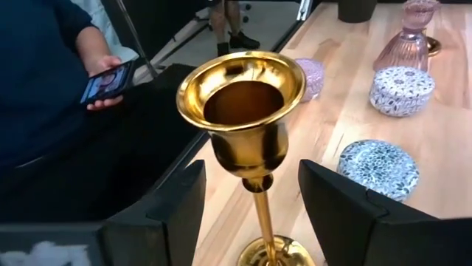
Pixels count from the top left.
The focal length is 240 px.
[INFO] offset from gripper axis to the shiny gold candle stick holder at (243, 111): left 0.7 centimetres and up 3.1 centimetres
